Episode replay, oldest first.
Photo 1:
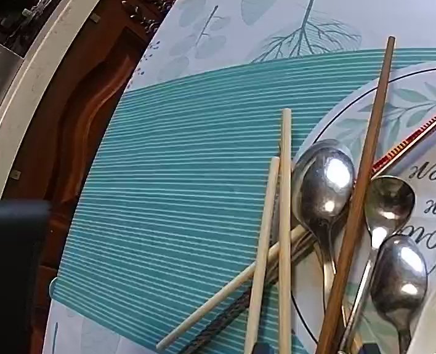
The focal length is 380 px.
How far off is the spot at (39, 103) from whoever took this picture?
The spot at (39, 103) sits about 44.4 cm away.

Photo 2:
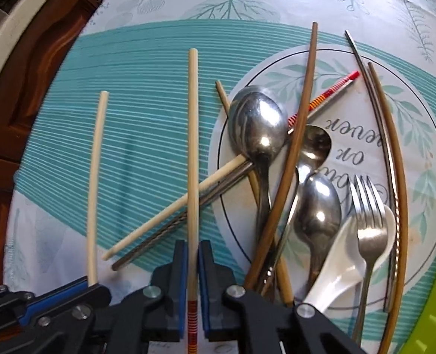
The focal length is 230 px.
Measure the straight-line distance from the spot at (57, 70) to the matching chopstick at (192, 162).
Straight line: 40.0 cm.

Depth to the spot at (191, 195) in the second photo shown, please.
The spot at (191, 195) in the second photo shown sits about 11.9 cm away.

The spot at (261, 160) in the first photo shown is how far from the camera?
About 25.0 cm.

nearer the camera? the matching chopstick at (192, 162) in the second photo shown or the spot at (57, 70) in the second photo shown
The closer one is the matching chopstick at (192, 162) in the second photo shown.

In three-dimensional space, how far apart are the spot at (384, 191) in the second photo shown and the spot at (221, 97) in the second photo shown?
Around 13.6 cm, point to point.

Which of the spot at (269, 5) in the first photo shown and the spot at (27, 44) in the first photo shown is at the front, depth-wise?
The spot at (269, 5) in the first photo shown is closer to the camera.

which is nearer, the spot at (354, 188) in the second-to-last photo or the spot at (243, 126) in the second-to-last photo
I'd say the spot at (354, 188) in the second-to-last photo.

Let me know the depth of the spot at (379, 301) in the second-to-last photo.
The camera is 15.9 cm from the spot at (379, 301) in the second-to-last photo.

